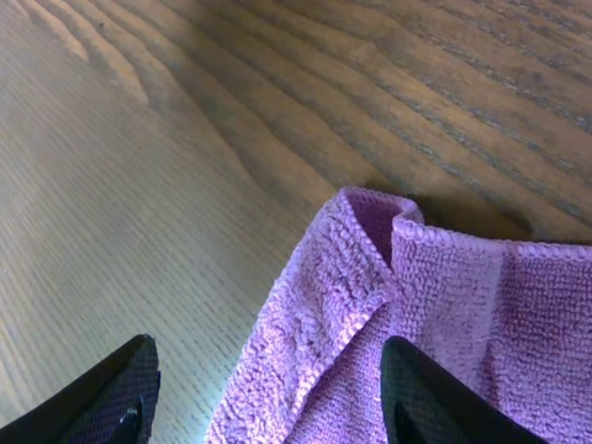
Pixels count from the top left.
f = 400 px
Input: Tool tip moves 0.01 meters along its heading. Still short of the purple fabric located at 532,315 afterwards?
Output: Yes.
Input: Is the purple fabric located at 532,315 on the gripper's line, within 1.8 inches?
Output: No.
